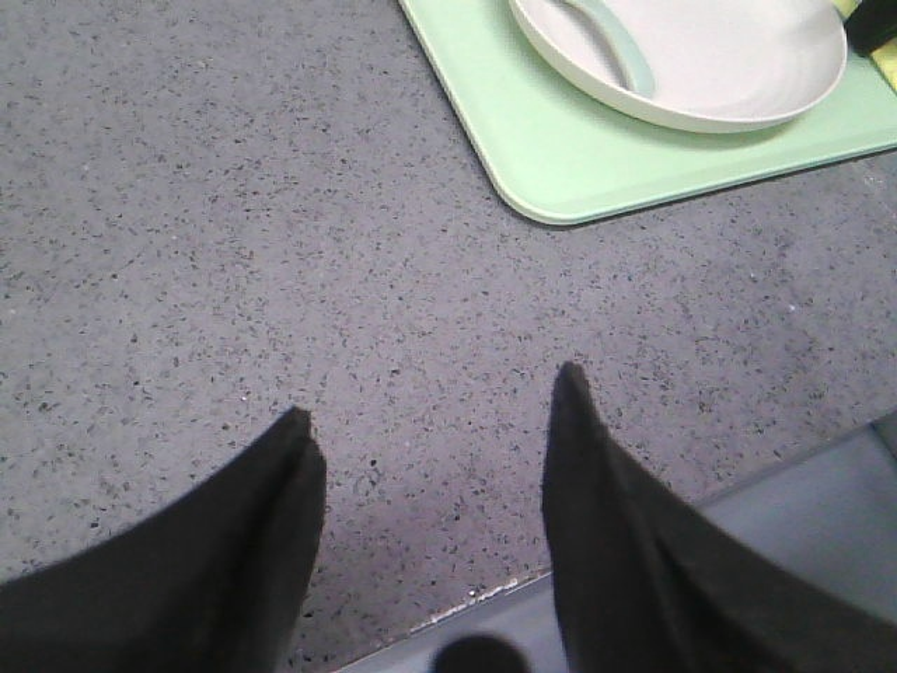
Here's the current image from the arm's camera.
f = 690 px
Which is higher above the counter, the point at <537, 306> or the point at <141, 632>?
It's the point at <141, 632>.

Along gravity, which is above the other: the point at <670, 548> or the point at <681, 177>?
It's the point at <670, 548>.

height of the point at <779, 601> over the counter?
It's 20.5 centimetres up.

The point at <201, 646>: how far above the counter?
It's 18.9 centimetres up.

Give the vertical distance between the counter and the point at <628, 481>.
It's 18.5 centimetres up.

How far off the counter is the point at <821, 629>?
Its height is 20.9 centimetres.

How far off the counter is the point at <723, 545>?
Its height is 19.7 centimetres.

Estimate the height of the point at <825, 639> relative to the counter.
Its height is 21.0 centimetres.

